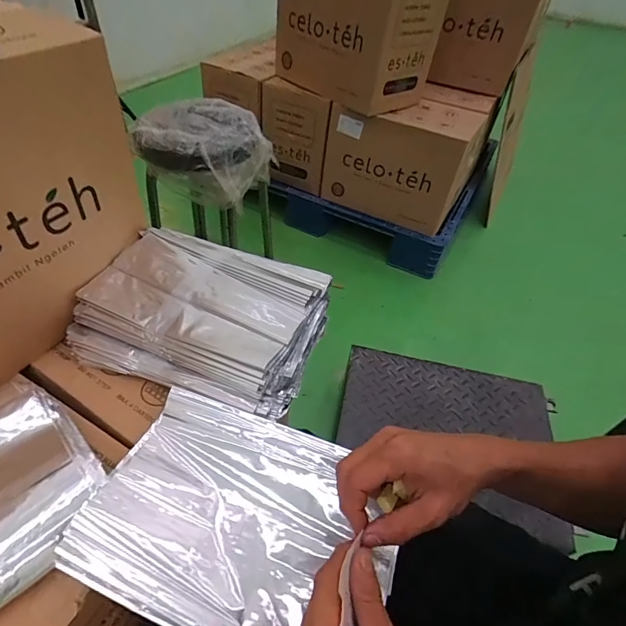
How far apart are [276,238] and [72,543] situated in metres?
1.319

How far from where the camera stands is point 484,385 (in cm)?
105.1

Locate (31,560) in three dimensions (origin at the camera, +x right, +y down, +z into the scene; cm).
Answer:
(-25.7, 22.6, 35.6)

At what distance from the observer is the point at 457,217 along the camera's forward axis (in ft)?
5.382

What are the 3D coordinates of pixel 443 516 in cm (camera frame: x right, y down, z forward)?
(9.9, 15.5, 30.8)

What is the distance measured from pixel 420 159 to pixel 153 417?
1.165 meters

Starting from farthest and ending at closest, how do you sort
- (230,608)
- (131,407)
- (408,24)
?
1. (408,24)
2. (131,407)
3. (230,608)

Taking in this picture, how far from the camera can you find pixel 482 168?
69.68 inches

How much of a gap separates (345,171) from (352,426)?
2.988ft

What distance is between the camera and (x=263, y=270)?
569 mm

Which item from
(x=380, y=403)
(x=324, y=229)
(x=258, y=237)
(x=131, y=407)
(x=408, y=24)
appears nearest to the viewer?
(x=131, y=407)

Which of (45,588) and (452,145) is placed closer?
(45,588)

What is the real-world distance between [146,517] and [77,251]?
1.136 ft

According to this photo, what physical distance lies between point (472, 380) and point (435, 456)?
810 mm

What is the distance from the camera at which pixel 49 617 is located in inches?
13.83

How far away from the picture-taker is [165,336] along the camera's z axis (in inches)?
20.04

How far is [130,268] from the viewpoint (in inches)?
22.77

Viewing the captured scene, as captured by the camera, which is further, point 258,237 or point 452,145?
point 258,237

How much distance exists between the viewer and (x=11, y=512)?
36.5cm

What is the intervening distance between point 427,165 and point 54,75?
3.789 feet

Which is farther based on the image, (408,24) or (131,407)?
(408,24)

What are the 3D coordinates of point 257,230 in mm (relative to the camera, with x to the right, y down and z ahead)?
(-194, -287, 1409)

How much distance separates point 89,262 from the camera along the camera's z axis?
1.805 ft
